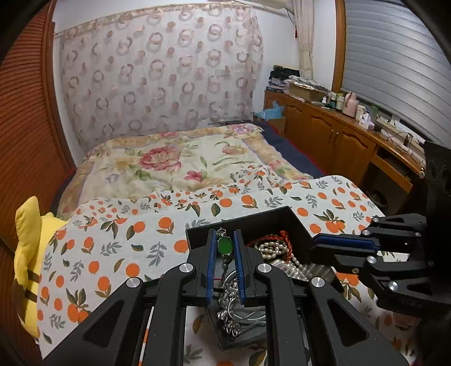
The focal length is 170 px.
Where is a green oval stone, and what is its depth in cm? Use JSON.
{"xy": [224, 243], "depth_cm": 11.8}
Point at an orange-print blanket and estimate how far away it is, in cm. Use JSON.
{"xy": [112, 240], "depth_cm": 21.6}
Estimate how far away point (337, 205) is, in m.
0.293
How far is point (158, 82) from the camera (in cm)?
146.4
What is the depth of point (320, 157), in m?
1.415
